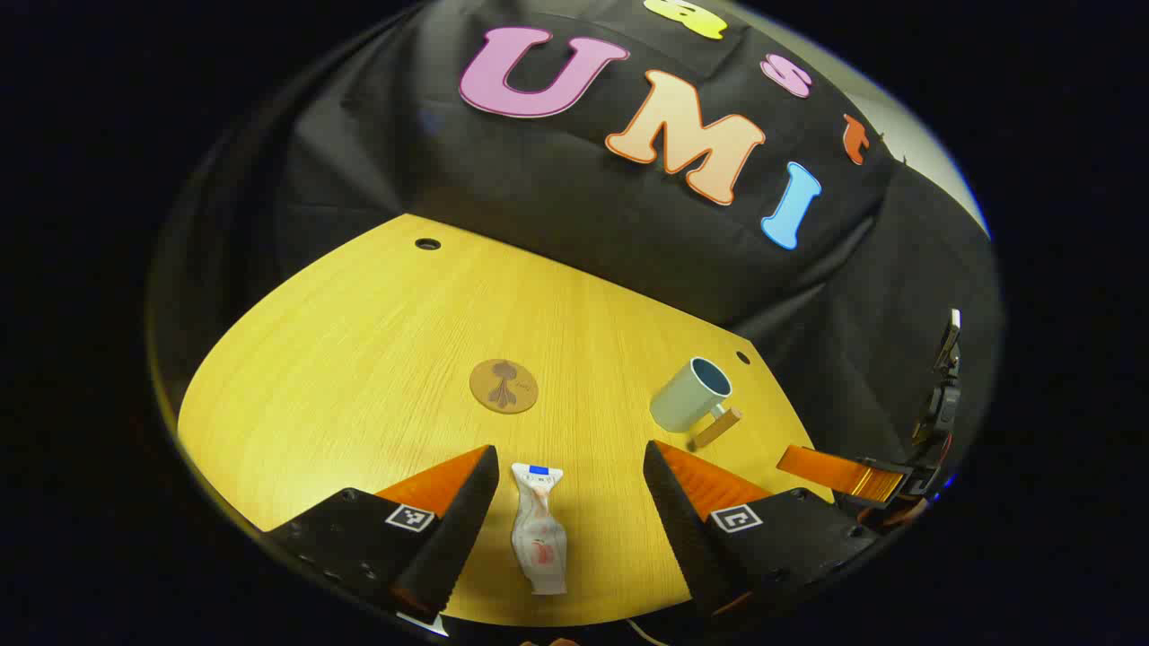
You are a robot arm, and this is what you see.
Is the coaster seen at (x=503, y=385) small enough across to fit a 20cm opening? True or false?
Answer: True.
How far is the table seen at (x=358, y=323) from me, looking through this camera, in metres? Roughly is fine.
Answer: 0.28
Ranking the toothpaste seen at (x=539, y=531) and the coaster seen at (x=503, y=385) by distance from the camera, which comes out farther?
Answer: coaster
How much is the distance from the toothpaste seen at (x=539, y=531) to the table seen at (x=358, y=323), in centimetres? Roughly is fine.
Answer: 32
